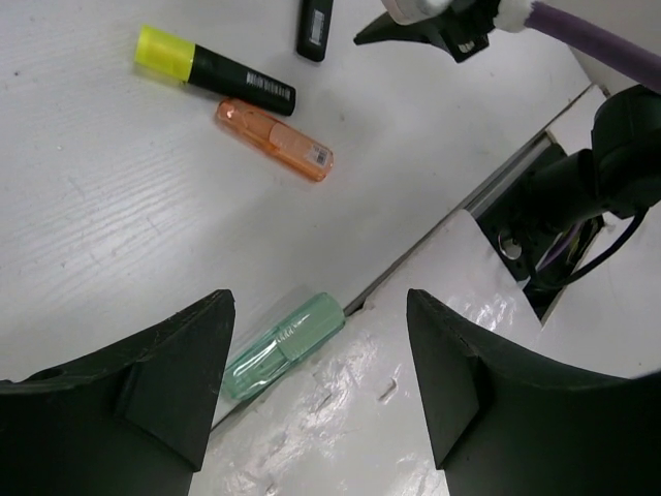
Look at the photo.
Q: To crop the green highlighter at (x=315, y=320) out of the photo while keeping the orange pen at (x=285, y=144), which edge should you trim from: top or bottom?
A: bottom
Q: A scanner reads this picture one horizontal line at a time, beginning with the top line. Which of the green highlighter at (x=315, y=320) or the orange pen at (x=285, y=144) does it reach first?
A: the orange pen
